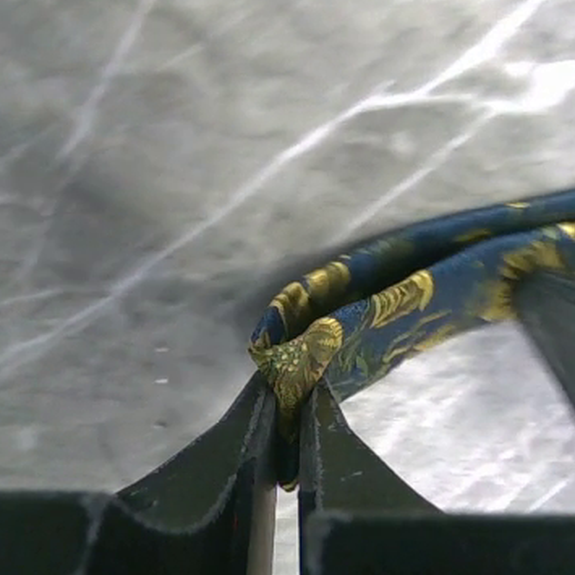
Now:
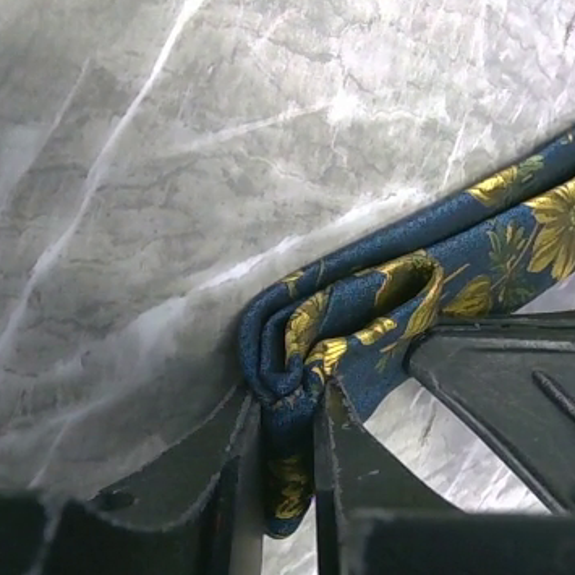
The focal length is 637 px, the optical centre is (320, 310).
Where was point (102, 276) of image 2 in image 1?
[565, 18]
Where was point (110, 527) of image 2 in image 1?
on the gripper
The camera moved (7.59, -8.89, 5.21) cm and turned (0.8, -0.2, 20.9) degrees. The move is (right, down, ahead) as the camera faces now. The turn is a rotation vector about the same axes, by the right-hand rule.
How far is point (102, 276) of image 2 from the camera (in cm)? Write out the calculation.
In image 1: (565, 18)
Lens distortion: small
With the camera's turn undone = (565, 18) rotated by (-0.8, 0.2, -20.9) degrees = (448, -40)
Disparity in x = 448 - 102 = 346 px
Pixels from centre = 448 - 320 = 128 px
Depth = (focal length · move right - pixels from centre · move ahead) / disparity = (637 · 7.59 - 128 · 5.21) / 346 = (4834.83 - 666.88) / 346 = 4167.95 / 346 = 12.0 cm
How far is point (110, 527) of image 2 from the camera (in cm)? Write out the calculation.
In image 1: it moves with the camera, so can't triangulate
Depth ≈ 4.1 cm
